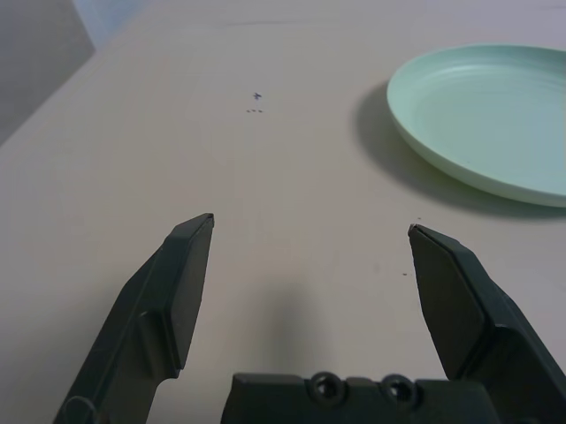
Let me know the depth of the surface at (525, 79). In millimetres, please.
312
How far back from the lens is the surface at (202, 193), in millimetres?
270
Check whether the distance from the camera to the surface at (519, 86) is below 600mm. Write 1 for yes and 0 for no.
1
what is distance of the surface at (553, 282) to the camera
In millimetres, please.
196
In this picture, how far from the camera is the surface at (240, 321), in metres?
0.204
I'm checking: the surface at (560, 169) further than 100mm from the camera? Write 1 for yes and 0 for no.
1
